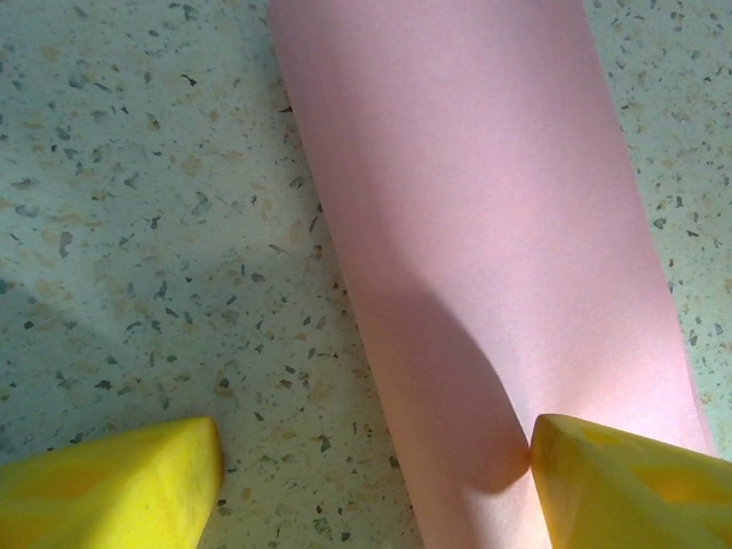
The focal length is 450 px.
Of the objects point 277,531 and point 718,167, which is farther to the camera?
point 718,167

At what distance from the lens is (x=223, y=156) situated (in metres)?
0.097

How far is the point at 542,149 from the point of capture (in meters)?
0.112

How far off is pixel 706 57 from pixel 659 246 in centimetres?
6.2

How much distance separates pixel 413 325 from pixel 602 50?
0.319 ft

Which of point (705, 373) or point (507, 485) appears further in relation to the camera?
point (705, 373)

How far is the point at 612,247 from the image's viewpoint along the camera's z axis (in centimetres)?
11.8

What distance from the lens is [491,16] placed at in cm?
11.1

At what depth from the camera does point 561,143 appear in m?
0.114

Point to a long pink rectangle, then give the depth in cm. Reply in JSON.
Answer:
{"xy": [480, 206], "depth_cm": 10.4}

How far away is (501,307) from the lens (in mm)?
103

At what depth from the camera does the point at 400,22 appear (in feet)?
0.336

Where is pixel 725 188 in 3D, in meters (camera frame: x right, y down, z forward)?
(0.109, -0.026, 0.133)

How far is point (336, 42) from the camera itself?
98 mm

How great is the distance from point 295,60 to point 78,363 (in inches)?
3.09

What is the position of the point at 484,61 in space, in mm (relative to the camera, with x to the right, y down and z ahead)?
(29, -52, 109)

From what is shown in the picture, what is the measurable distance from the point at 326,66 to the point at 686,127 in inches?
4.29
